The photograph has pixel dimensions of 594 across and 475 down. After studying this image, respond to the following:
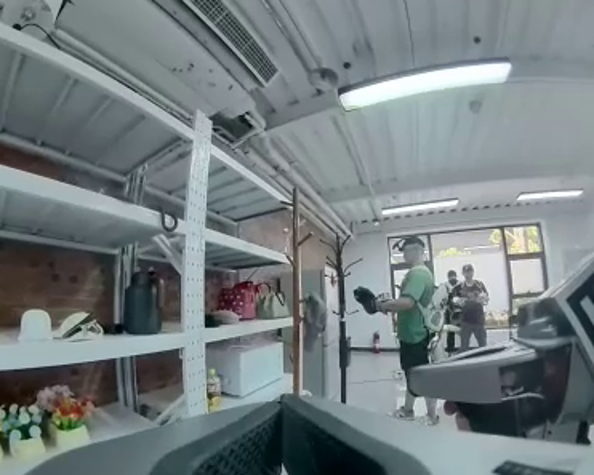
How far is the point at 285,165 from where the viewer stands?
2438 millimetres

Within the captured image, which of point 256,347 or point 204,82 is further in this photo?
point 204,82

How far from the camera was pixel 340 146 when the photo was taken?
2836mm

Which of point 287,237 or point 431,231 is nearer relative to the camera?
point 287,237

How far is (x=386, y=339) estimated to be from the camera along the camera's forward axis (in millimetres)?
4832

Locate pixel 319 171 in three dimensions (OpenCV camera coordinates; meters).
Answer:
(0.312, -0.915, 3.392)

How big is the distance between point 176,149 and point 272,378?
1436 mm

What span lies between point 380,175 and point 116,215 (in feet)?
11.41

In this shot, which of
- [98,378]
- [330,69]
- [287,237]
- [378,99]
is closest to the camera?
[98,378]

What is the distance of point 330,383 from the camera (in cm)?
228.7

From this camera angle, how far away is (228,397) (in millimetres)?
1092

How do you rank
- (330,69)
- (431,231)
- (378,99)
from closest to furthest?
(330,69) → (378,99) → (431,231)

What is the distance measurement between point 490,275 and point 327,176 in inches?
168.54

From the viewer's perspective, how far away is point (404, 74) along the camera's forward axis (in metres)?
1.41

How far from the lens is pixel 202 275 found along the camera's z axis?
914 millimetres

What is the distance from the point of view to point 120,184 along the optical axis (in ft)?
3.98

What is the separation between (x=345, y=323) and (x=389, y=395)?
1.36 metres

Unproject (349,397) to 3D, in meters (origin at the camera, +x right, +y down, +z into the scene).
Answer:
(0.652, 1.839, 2.401)

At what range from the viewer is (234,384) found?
1.10m

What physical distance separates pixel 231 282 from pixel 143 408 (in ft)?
4.00

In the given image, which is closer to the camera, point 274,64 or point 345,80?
point 274,64

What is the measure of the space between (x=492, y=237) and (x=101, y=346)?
6.52 m

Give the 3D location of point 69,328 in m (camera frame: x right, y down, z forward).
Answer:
(-0.660, 0.234, 0.497)
